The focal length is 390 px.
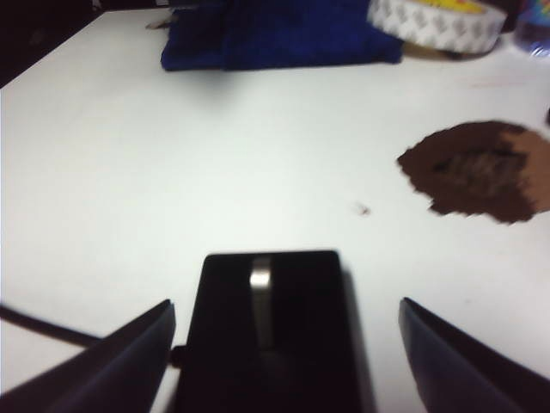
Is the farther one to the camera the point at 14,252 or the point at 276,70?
the point at 276,70

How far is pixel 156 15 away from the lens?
490 mm

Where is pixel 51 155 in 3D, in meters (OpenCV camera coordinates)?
(-0.142, -0.031, 0.245)

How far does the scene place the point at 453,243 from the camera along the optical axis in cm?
17.2

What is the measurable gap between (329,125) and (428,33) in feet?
0.40

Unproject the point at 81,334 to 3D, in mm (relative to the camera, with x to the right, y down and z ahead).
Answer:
(-72, 47, 143)

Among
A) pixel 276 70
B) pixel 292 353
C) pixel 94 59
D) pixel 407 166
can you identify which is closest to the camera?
pixel 292 353

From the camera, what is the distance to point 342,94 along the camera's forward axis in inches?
11.11

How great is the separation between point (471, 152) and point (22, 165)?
0.27 meters

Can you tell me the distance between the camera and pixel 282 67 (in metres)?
0.32

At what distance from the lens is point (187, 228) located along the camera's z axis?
0.18m

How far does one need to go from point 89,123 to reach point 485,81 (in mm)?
288

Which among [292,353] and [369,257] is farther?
[369,257]

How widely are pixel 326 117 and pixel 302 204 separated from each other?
0.290 ft

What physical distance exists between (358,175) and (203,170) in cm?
8.6

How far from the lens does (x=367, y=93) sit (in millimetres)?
282

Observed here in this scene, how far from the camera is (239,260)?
0.14 m

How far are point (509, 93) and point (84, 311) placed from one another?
0.29m

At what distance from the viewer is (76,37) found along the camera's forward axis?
1.455ft

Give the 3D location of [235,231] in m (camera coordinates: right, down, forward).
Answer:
(-0.021, 0.012, 0.180)

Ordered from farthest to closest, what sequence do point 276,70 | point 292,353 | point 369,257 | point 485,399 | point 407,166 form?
point 276,70 → point 407,166 → point 369,257 → point 292,353 → point 485,399

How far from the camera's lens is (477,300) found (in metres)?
0.15

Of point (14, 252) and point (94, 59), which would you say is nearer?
point (14, 252)
